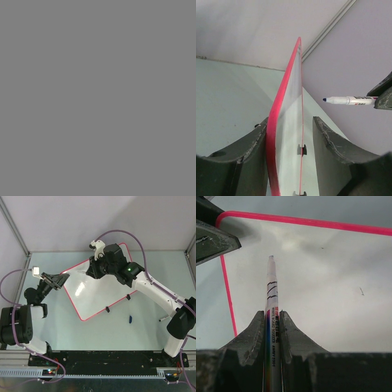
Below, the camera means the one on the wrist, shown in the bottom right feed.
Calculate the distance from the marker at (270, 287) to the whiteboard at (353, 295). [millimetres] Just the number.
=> 106
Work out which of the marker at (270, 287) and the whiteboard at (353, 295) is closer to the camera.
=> marker
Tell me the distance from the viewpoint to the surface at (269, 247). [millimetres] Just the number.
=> 220
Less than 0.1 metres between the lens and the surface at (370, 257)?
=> No.
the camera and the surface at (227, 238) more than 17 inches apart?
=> No.
